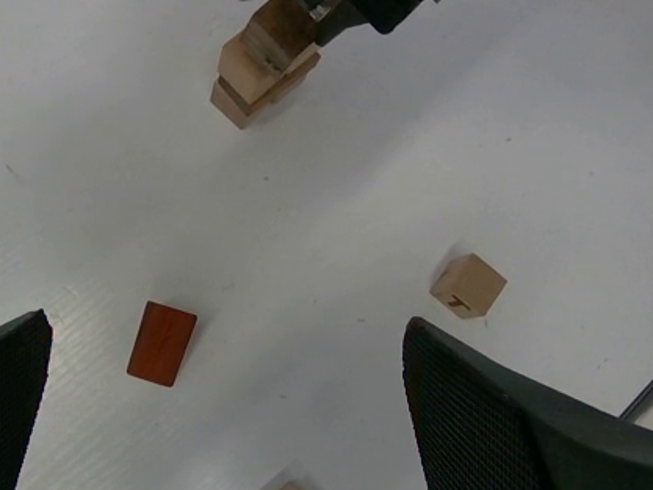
Query: Width of the small dark-brown rectangular wooden block located at [166, 327] please. Report lengths in centimetres. Return JSON.
Result: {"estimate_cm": 2.9}
